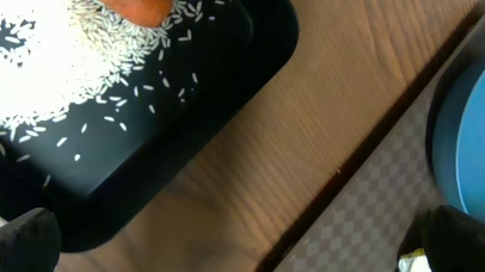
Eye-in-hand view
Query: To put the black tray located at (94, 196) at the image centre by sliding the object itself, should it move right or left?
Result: Right
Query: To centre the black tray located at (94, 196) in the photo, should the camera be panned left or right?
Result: Left
